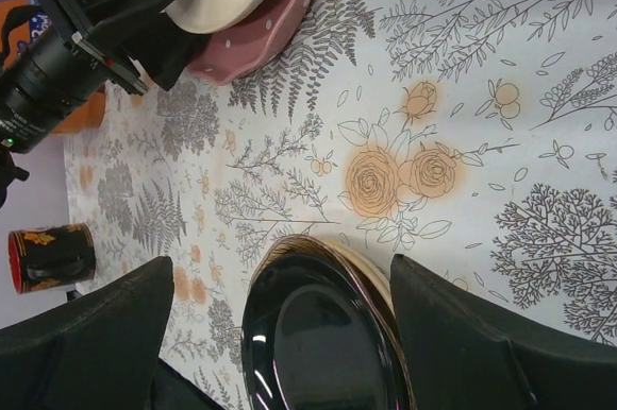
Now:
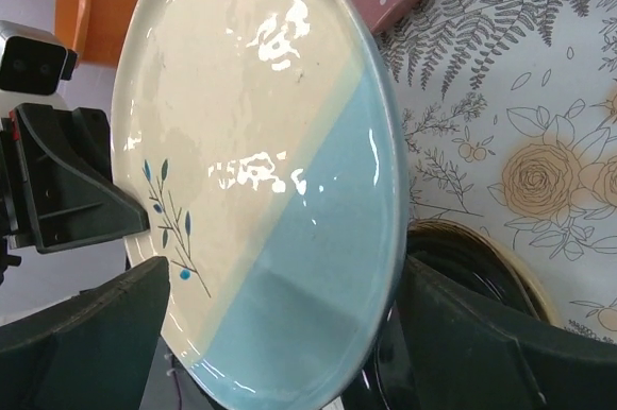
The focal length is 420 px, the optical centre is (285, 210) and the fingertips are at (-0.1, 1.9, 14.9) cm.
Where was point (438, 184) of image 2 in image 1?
[302, 200]
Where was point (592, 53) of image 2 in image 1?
[384, 68]
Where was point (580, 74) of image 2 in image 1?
[380, 87]
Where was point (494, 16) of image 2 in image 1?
[313, 45]
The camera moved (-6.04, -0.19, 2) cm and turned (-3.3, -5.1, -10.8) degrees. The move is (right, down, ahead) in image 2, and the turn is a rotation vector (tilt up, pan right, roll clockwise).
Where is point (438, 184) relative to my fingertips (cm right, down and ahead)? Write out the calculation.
In image 1: (302, 200)
Lens distortion: small
Corrected for the turn = (302, 200) rotated by (3.3, 5.1, 10.8) degrees = (343, 183)
Disparity in x = 343 − 438 = -95 px
Pixels from centre = 343 − 285 = 58 px
Depth = (focal length × move right − pixels from centre × move ahead) ÷ disparity = (420 × (-6.04) − 58 × 2) ÷ (-95) = (-2536.8 − 116) ÷ (-95) = -2652.8 ÷ (-95) = 27.9 cm
Right of the camera = (x − centre x) × depth ÷ focal length = (438 − 285) × 27.9 ÷ 420 = 10.2 cm
Down from the camera = (y − centre y) × depth ÷ focal length = (184 − 210) × 27.9 ÷ 420 = -1.7 cm
From the fingertips = (right, down, depth) − fingertips = (10.2, -1.7, 27.9) − (-0.1, 1.9, 14.9) = (10.3, -3.6, 13.0) cm
Would the fingertips close on that exact spot? no
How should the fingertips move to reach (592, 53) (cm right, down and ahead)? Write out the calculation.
In image 1: (384, 68)
Lens distortion: small
Corrected for the turn = (384, 68) rotated by (3.3, 5.1, 10.8) degrees = (455, 62)
Disparity in x = 455 − 592 = -137 px
Pixels from centre = 455 − 285 = 170 px
Depth = (focal length × move right − pixels from centre × move ahead) ÷ disparity = (420 × (-6.04) − 170 × 2) ÷ (-137) = (-2536.8 − 340) ÷ (-137) = -2876.8 ÷ (-137) = 21.0 cm
Right of the camera ≈ 15.6 cm
Down from the camera ≈ -8.0 cm
From the fingertips = (right, down, depth) − fingertips = (15.6, -8.0, 21.0) − (-0.1, 1.9, 14.9) = (15.7, -9.9, 6.1) cm
Would the fingertips close on that exact spot? no
